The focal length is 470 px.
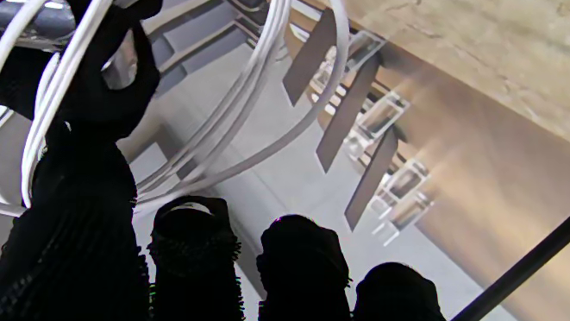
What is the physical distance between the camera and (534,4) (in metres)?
0.315

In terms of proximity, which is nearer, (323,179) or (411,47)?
(411,47)

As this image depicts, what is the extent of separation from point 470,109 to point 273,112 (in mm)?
241

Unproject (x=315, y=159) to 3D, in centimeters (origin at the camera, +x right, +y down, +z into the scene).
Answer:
(3.3, -0.1, 58.4)

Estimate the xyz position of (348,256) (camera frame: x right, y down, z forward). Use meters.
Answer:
(0.065, 0.103, 0.521)

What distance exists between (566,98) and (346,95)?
10.42 inches

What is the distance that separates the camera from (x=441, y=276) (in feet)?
1.566

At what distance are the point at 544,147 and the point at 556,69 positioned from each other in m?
0.118

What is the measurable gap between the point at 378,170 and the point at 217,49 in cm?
38.8

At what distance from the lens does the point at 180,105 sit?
771 millimetres

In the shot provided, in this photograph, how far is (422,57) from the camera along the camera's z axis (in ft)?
1.716

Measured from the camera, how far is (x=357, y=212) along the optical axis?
536mm

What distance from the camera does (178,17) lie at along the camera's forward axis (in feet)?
2.861

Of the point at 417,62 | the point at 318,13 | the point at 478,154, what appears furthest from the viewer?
the point at 318,13

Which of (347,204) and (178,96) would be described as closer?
(347,204)

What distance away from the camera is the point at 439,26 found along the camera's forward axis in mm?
434

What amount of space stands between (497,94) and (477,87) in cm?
2.5

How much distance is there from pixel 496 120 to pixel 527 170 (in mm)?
54

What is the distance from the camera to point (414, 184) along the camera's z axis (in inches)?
20.59

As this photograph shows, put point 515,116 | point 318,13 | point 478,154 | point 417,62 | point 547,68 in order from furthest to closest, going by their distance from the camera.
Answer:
point 318,13 → point 417,62 → point 478,154 → point 515,116 → point 547,68

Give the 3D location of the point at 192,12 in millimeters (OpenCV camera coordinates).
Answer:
(-174, -276, 870)

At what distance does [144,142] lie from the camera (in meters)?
0.770

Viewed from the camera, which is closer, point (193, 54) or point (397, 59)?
point (397, 59)
